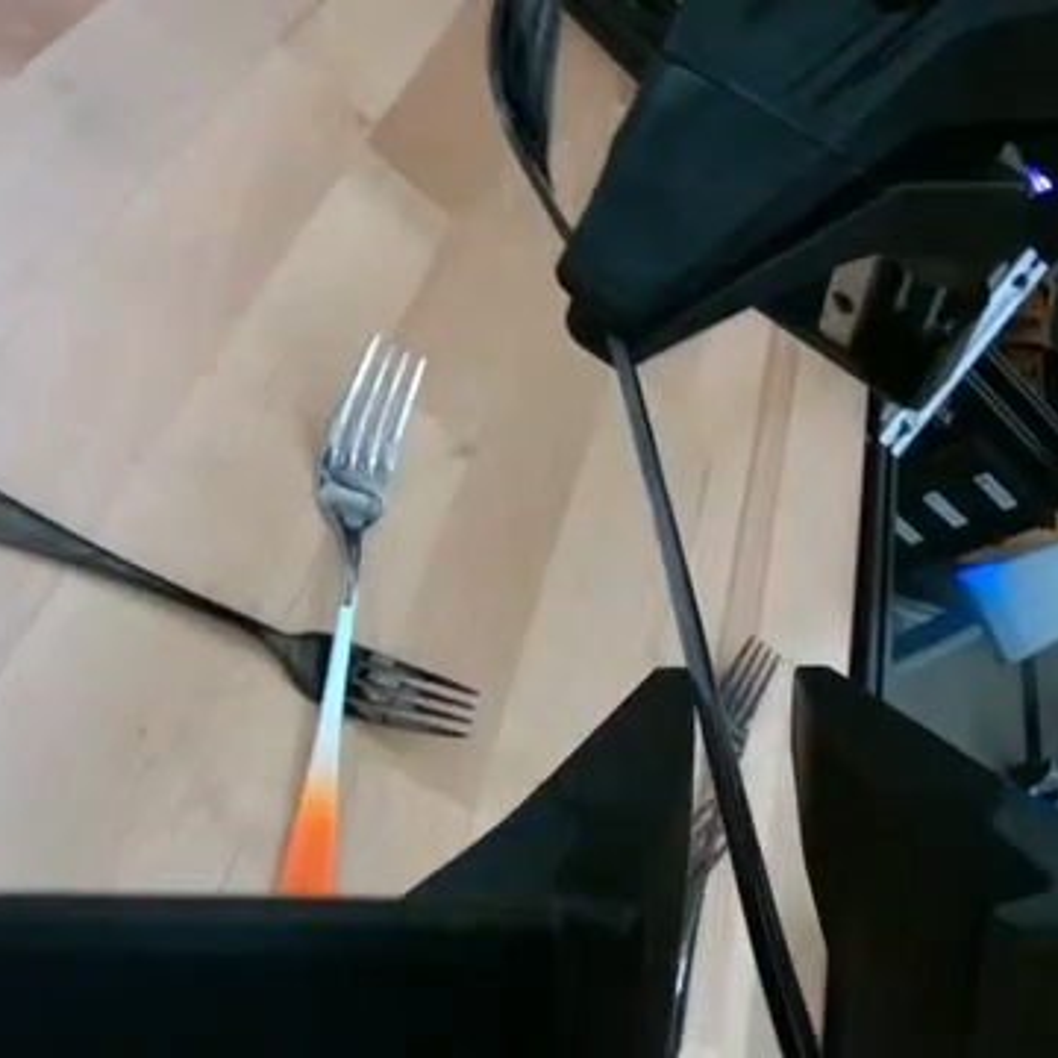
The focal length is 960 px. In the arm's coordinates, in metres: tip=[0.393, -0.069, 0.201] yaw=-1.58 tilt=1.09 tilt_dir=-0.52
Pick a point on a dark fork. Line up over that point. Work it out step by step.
Dark fork: pixel (113, 565)
Spot straight below the gripper: (128, 918)
Gap right in the picture ≈ -0.029 m
Gap up in the picture ≈ 0.089 m
Picture right, in the arm's axes = (cos(yaw), sin(yaw)) = (cos(-1.58), sin(-1.58)) = (-0.009, -1.000)
Picture up, in the arm's axes = (-sin(yaw), cos(yaw)) = (1.000, -0.009)
Move = gap right * picture right + gap up * picture up = -0.029 * (-0.009, -1.000) + 0.089 * (1.000, -0.009) = (0.089, 0.028) m
Target = tip + move = (0.393, -0.069) + (0.089, 0.028) = (0.482, -0.041) m
Length of the move = sqrt(0.089^2 + 0.028^2) = 0.093 m
Lined up to begin with (within 0.02 m)? 0.093 >= 0.02, so no
